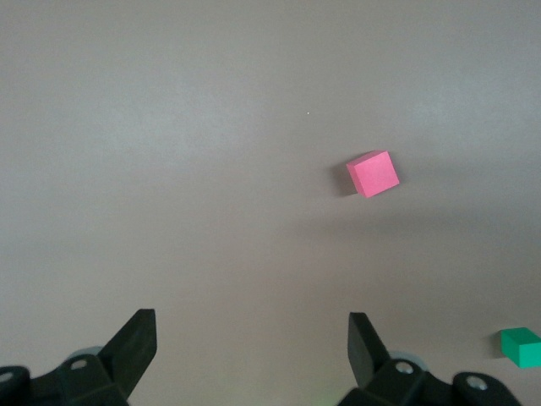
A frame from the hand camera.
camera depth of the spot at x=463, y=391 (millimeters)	93
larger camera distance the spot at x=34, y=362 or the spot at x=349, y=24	spot at x=34, y=362
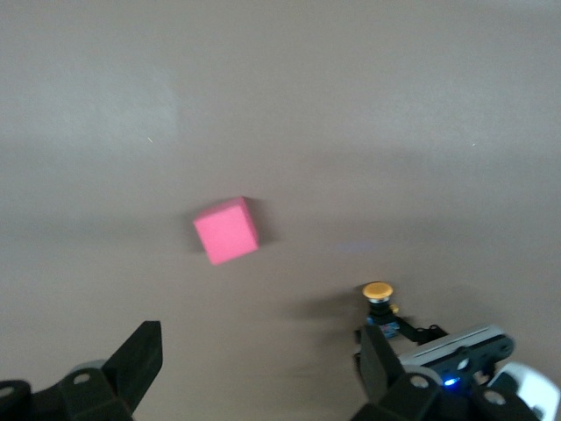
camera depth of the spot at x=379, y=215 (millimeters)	476
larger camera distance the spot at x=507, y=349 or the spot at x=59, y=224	spot at x=59, y=224
